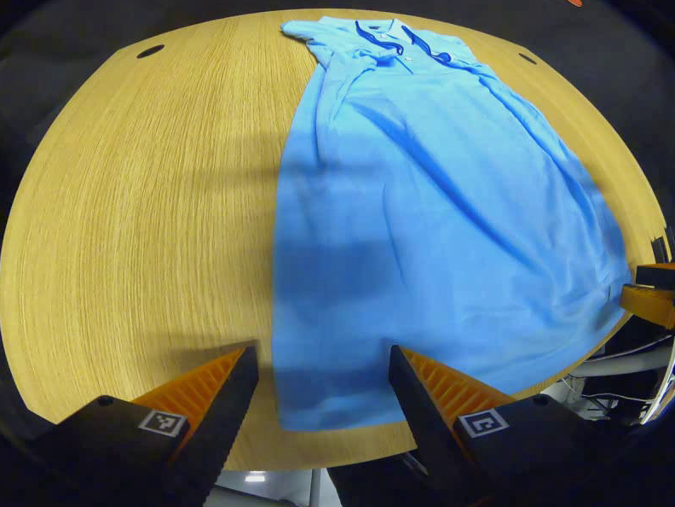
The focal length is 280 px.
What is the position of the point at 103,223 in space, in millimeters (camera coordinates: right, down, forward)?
(-198, -27, 168)

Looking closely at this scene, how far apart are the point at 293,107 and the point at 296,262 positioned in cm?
16.9

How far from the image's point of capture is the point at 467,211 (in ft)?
0.632

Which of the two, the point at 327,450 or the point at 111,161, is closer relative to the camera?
the point at 327,450

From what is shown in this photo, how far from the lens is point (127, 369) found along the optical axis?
0.451 feet

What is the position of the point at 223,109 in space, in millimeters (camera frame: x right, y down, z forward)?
(-109, -158, 214)

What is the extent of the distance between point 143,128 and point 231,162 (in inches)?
5.22

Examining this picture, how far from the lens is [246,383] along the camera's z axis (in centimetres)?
13.1

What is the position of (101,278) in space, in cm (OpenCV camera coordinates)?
(-18.4, 2.5, 15.4)

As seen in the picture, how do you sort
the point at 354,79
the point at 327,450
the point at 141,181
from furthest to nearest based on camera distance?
the point at 354,79 → the point at 141,181 → the point at 327,450

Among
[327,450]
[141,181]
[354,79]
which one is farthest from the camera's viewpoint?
[354,79]

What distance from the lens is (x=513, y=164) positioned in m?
0.216

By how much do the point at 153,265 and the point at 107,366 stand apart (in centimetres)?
10.3

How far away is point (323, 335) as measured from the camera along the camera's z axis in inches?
6.31

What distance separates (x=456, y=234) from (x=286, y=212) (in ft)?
0.406

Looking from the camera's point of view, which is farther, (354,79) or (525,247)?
(354,79)

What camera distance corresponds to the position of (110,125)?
0.201 metres

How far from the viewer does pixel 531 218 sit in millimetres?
196

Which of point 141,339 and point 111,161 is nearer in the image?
point 141,339

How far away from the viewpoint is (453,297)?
6.74 inches

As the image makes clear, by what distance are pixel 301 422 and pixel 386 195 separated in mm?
187

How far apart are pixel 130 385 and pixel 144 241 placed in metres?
0.126

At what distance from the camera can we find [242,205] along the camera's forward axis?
18.5cm
